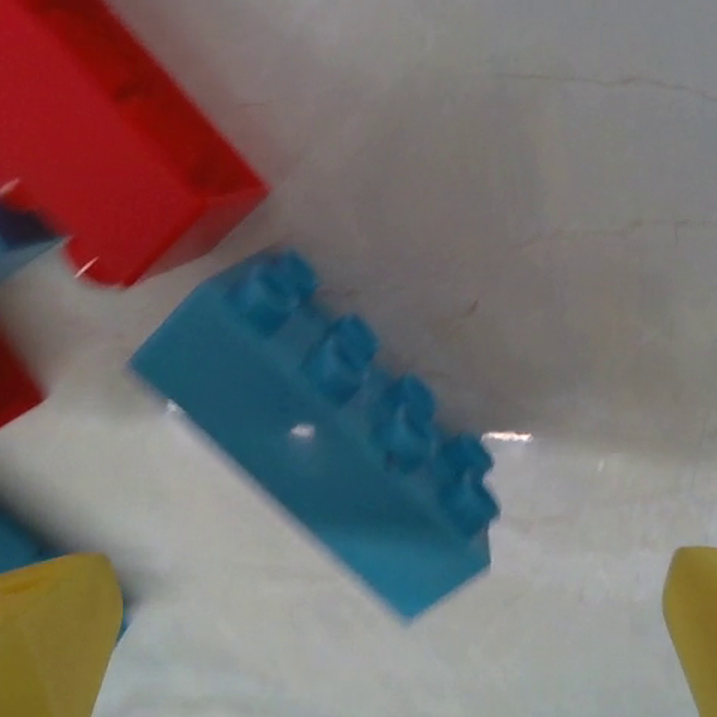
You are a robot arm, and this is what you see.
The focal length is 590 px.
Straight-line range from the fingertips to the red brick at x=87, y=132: 7.9 cm.
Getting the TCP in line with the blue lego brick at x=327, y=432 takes 1.0 cm left and 2.2 cm up.
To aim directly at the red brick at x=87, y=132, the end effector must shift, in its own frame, up.
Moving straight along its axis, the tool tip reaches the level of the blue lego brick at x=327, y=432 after 0.9 cm.
